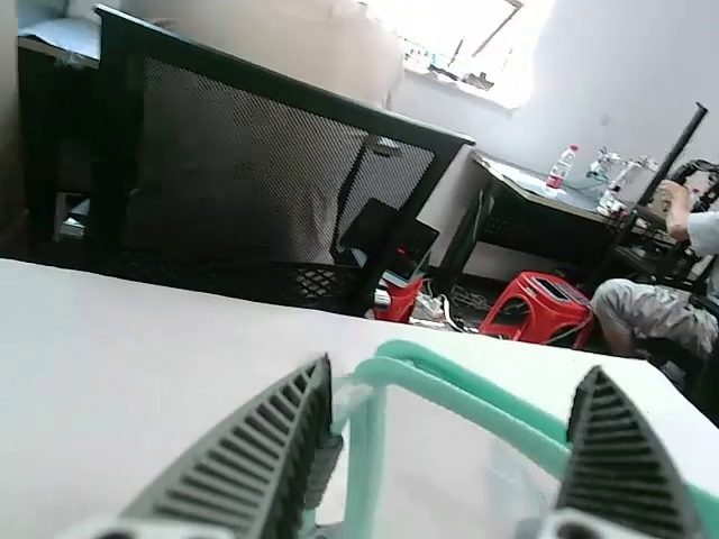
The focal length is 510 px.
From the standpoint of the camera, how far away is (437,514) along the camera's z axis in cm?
37.4

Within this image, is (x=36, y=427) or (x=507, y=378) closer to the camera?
(x=36, y=427)

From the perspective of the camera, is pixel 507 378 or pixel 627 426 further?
pixel 507 378

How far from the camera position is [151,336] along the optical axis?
455 millimetres

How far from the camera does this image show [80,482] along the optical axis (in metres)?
0.312

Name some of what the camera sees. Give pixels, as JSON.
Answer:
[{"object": "window", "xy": [449, 29]}, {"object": "mesh chair", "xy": [260, 191]}]

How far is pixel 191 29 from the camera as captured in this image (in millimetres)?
749

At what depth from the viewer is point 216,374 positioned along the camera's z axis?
16.97 inches

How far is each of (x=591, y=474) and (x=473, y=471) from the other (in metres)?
0.366

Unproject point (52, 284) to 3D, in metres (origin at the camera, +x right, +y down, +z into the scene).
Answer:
(-0.296, 0.011, 0.490)

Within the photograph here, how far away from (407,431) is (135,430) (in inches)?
8.56

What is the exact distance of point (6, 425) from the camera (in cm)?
33.6

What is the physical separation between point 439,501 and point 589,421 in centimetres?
32.1

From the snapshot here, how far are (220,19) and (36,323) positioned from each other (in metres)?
0.529

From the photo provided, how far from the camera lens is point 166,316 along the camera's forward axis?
1.602ft

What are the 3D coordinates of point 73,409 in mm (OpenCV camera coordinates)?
(-204, 97, 363)

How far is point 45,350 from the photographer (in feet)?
1.338

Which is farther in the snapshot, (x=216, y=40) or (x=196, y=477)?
(x=216, y=40)
